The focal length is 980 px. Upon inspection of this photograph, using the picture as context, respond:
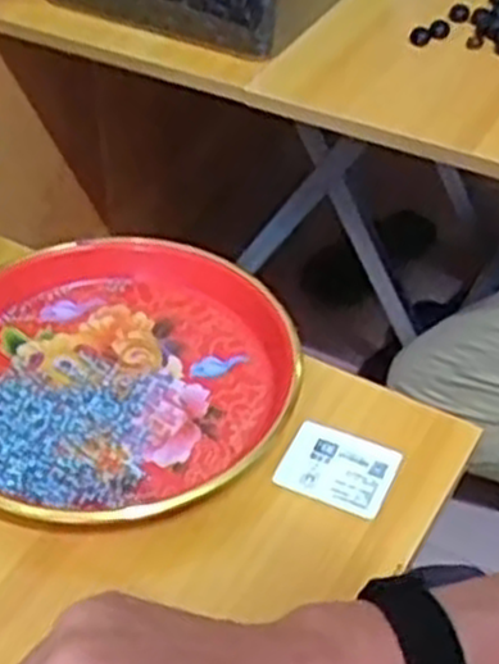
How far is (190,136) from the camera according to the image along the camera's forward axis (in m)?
1.078

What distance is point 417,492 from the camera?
1.771ft

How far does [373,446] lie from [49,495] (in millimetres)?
180

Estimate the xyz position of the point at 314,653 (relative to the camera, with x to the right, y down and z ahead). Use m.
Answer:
(0.024, 0.119, 0.361)

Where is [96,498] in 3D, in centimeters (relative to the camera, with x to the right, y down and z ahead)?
(-8.1, 8.8, 51.4)

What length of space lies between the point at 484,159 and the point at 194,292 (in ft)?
0.866

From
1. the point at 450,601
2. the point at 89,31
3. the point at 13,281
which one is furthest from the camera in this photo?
the point at 89,31

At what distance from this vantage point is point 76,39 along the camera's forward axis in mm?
866

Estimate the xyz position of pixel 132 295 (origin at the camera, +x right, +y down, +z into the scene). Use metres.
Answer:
(-0.076, -0.023, 0.629)

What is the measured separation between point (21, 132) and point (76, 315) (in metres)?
0.450

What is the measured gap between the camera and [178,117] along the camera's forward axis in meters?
1.054

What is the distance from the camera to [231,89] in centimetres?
81.5

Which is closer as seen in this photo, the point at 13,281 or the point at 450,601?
the point at 450,601

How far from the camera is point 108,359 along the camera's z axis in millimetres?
588

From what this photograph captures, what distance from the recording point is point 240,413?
562 millimetres

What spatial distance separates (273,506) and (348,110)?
1.270 feet

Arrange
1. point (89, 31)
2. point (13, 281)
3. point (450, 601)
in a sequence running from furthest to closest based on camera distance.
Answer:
point (89, 31), point (13, 281), point (450, 601)

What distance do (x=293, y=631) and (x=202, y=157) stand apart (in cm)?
79.6

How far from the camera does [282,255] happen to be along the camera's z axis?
1216 millimetres

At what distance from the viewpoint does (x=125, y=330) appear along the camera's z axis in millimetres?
606

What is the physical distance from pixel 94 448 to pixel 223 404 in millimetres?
80
